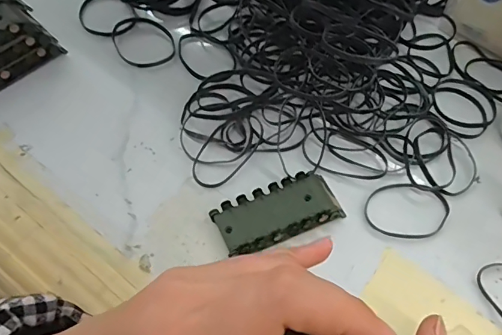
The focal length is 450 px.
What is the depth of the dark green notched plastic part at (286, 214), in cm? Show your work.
Opposite edges: (221, 235), (332, 192)
Actual span ≈ 9.1 cm
Apparent span = √((332 - 221)² + (235 - 192)²) = 119 px
Depth = focal length · actual span / apparent span = 450 · 9.1 / 119 = 34.4 cm
